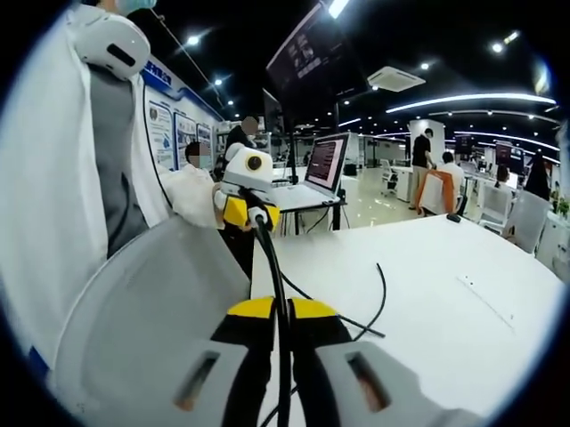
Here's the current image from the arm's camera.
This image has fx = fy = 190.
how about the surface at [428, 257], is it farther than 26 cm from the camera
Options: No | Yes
Yes

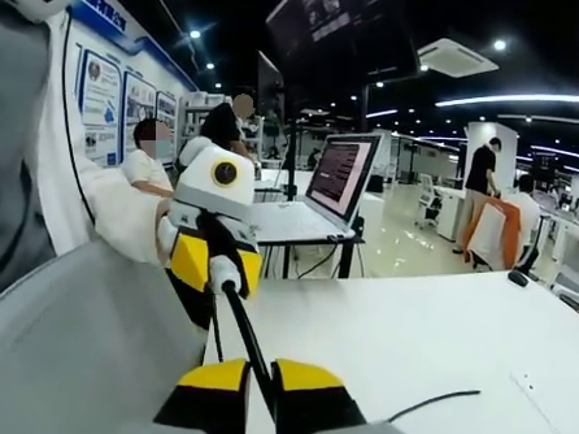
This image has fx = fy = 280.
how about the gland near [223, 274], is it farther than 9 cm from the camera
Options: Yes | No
Yes

